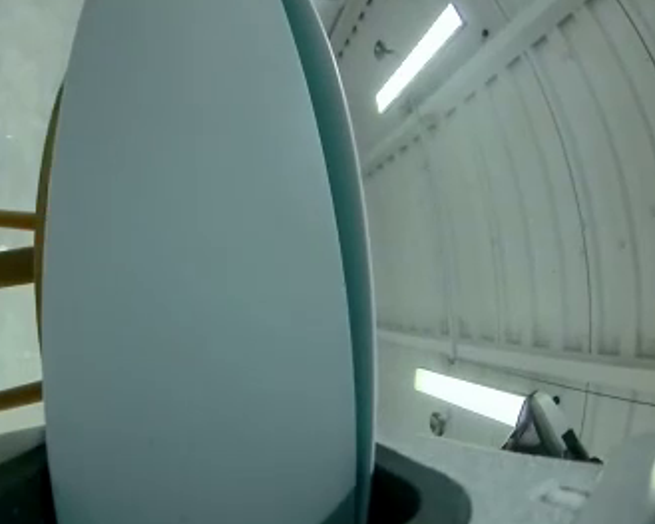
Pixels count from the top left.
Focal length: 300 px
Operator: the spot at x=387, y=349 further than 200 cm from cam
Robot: Yes.
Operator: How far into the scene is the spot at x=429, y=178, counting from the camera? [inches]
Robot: 121.5 in.
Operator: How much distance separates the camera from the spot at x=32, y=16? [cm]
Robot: I'd estimate 76.0 cm.
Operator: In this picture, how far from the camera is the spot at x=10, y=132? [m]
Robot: It's 0.709 m away.
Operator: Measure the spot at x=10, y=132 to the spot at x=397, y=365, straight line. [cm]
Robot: Around 398.8 cm, point to point.
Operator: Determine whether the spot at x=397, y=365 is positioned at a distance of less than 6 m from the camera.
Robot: Yes.
